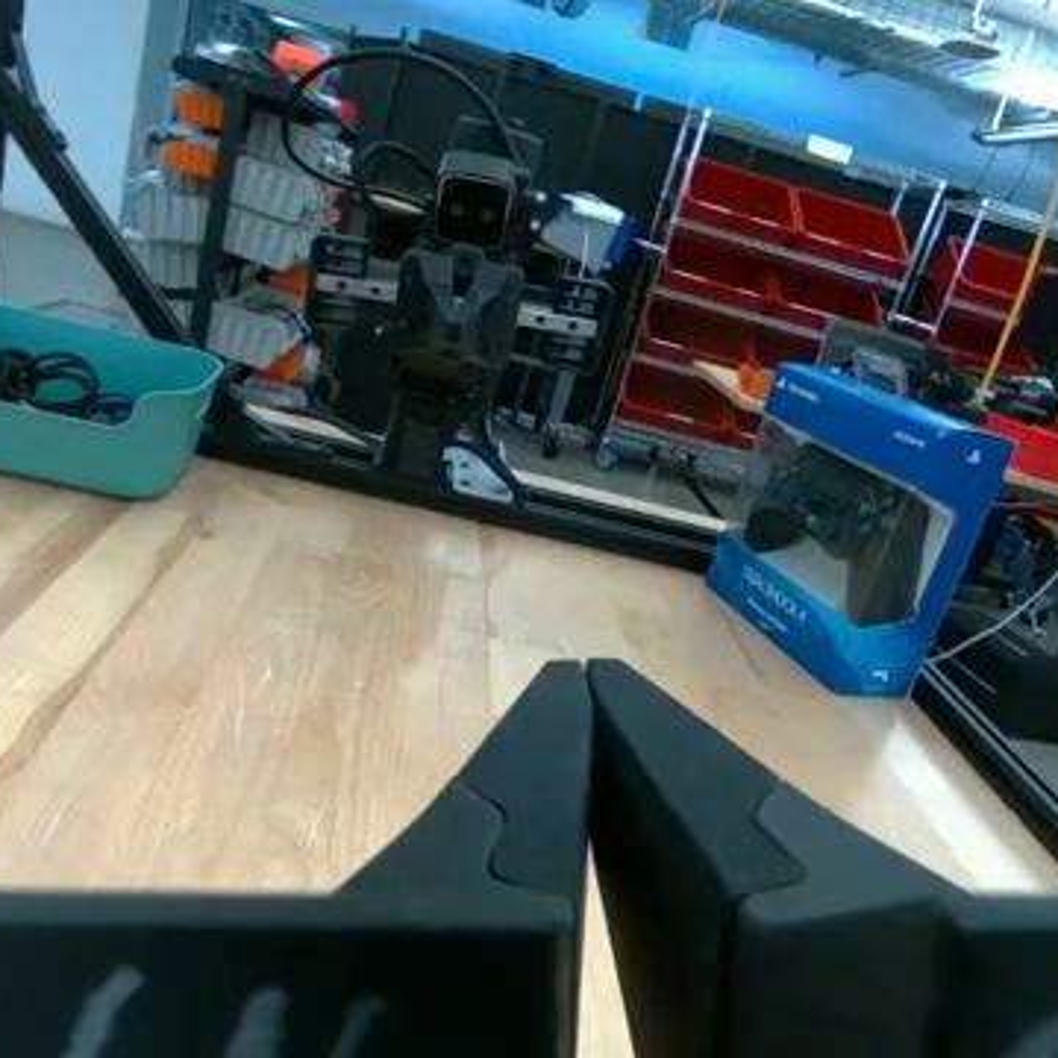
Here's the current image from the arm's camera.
Which horizontal direction does the blue box at (877, 474) take toward the teal bin at (124, 459) in this image, right or left? Answer: left
The gripper's maximum opening is 10 cm. Is the blue box at (877, 474) too wide to go between the fingers? Answer: yep
